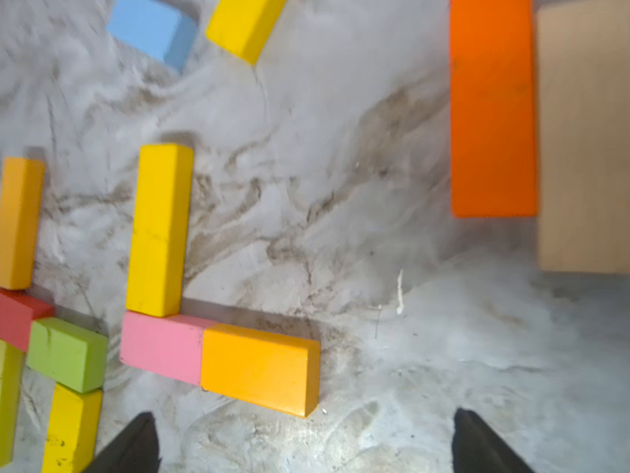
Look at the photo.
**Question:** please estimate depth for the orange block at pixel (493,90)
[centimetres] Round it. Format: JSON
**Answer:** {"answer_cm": 14}

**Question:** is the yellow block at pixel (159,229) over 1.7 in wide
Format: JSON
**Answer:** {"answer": false}

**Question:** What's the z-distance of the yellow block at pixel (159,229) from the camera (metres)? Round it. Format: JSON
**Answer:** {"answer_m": 0.21}

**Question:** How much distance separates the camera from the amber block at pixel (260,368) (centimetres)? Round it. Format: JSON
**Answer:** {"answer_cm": 18}

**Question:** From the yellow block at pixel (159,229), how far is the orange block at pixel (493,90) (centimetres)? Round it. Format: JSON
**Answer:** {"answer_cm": 18}

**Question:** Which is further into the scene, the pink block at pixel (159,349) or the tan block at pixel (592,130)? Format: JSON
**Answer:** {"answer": "pink block"}

